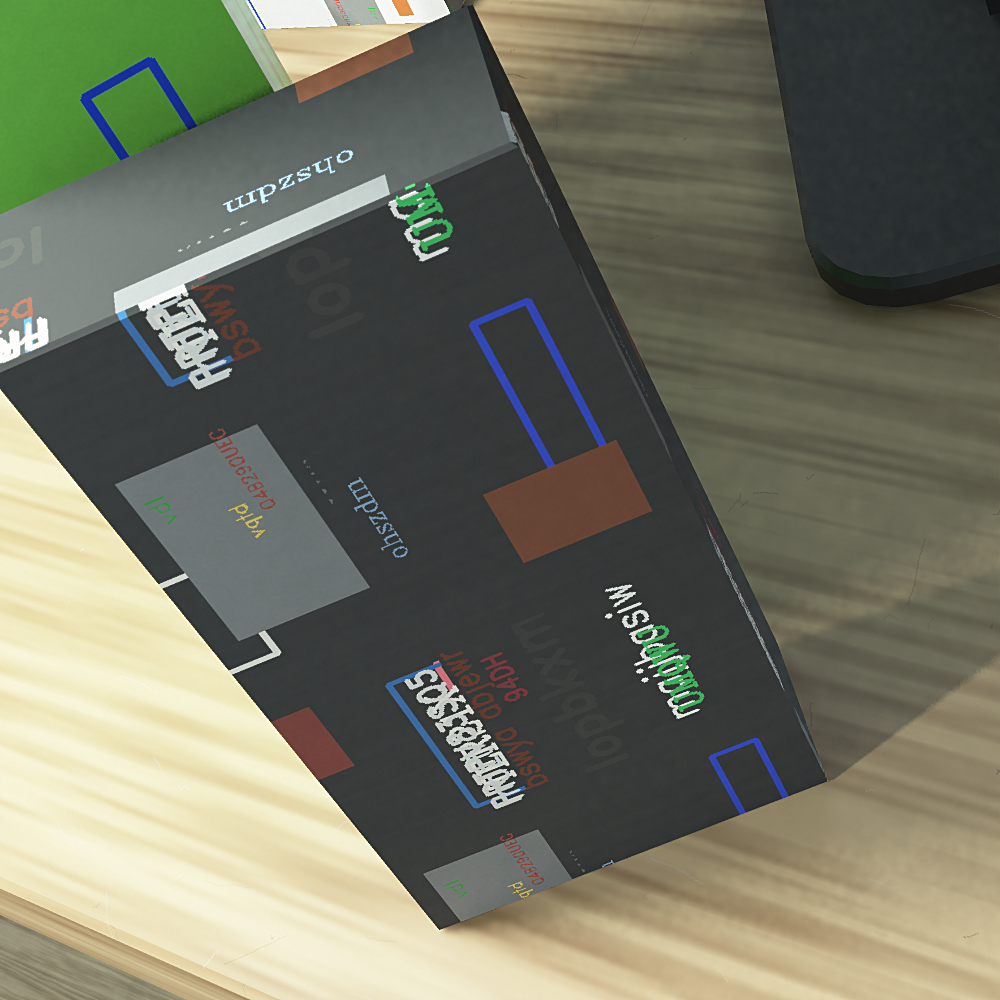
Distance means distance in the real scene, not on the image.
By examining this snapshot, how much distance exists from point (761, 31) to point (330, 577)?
279mm

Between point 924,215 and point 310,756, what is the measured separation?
20.6cm

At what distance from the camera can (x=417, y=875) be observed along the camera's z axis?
0.431m

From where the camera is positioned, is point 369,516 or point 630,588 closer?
point 369,516

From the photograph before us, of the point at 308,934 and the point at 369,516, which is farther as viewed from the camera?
the point at 308,934

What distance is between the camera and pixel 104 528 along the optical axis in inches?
22.01

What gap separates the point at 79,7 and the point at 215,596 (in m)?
0.097

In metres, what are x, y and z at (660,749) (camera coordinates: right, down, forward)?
(0.031, 0.047, 0.416)

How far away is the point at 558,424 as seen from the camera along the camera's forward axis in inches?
13.76

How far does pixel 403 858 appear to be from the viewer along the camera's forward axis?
426mm

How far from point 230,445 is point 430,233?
0.161 ft

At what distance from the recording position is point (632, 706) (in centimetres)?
40.5

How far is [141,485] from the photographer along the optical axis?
1.122ft

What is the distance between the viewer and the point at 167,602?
53.4cm

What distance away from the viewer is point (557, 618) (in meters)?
0.383

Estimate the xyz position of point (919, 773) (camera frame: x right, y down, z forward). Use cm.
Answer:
(8.2, 5.4, 42.8)

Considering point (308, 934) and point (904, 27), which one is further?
point (904, 27)
